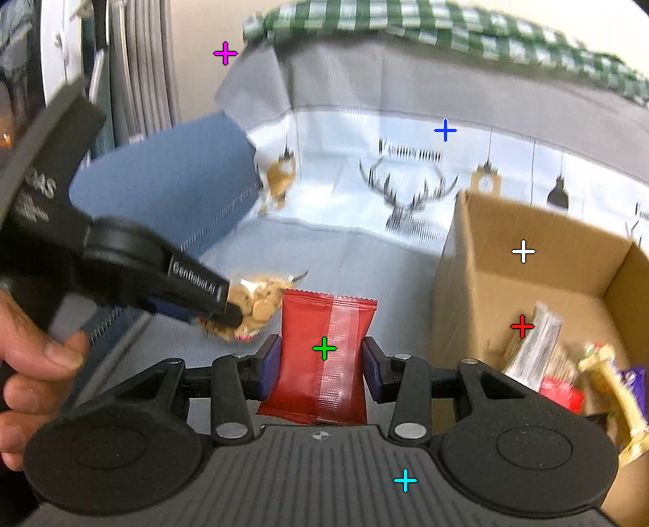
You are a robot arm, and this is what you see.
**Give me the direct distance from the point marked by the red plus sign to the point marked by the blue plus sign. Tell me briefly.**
approx 0.403 m

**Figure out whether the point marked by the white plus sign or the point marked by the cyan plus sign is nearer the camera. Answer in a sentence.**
That's the point marked by the cyan plus sign.

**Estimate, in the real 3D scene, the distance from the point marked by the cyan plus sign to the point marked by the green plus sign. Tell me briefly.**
0.092 m or so.

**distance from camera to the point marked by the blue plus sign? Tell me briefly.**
About 0.505 m from the camera.

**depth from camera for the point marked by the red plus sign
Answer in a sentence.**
It's 0.281 m away.

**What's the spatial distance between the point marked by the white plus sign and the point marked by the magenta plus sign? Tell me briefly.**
Roughly 0.919 m.

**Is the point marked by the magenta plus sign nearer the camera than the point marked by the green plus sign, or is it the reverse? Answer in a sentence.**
The point marked by the green plus sign is closer to the camera.

